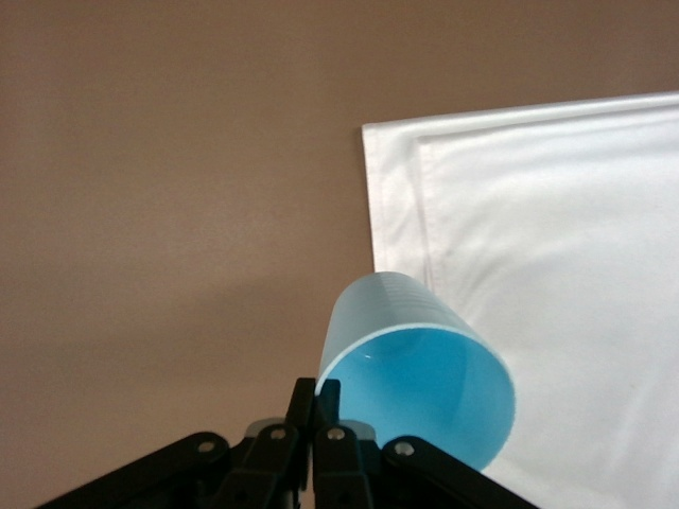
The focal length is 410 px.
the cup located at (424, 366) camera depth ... 20.8 cm
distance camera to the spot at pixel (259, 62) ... 34.3 cm
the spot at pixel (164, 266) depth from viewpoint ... 35.7 cm
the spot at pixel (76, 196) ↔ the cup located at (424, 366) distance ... 32.8 cm
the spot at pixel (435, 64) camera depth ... 34.0 cm
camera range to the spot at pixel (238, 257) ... 35.5 cm
